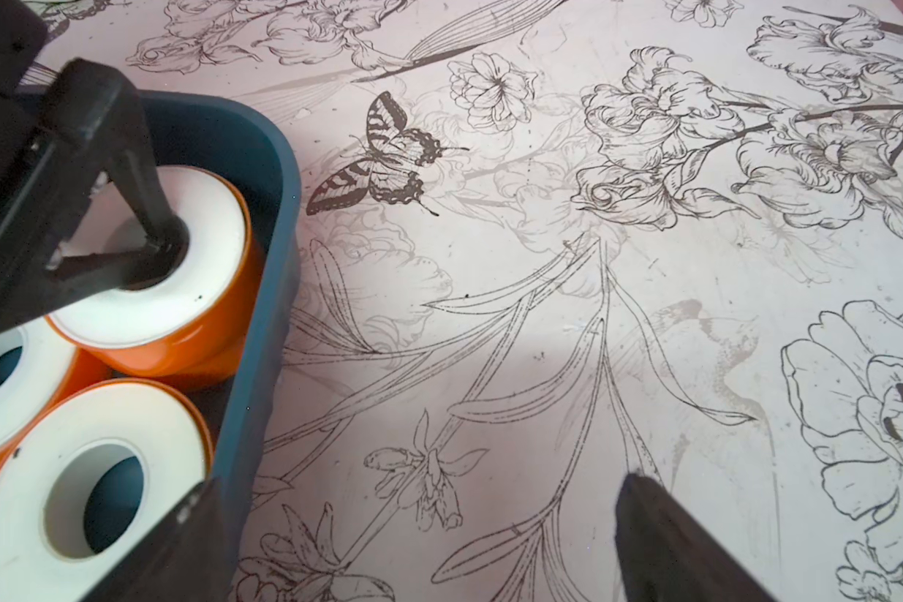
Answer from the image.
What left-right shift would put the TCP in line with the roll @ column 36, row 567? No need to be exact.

0.12 m to the left

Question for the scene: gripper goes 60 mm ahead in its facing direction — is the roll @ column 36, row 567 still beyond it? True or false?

false

